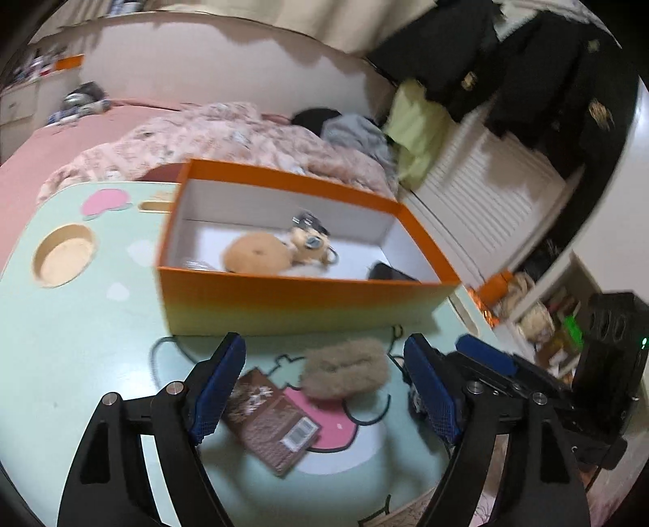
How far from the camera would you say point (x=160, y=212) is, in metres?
approx. 0.199 metres

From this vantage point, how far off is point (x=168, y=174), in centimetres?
approx. 26.4 centimetres

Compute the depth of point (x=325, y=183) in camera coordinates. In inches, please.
approx. 9.2 inches

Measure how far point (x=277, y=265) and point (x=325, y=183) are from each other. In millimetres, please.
approx. 101 millimetres

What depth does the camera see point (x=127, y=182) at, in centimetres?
approx. 20.5 centimetres

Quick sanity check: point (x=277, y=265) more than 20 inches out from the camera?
nope

